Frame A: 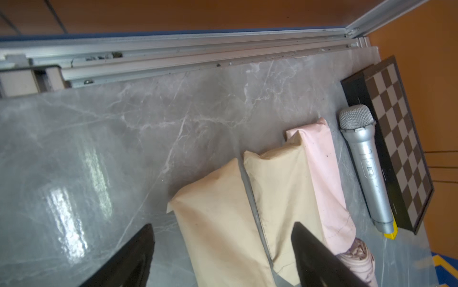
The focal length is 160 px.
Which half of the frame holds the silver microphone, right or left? right
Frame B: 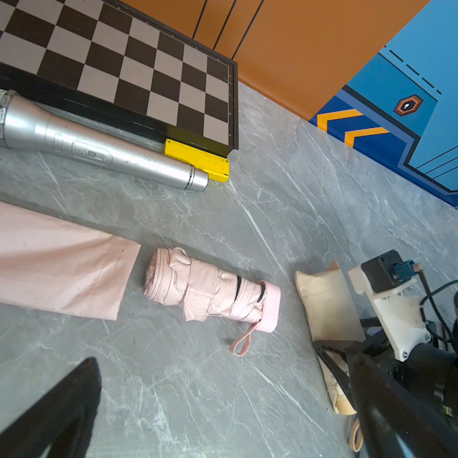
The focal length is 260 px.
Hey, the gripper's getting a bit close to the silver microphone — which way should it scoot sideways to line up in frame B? left
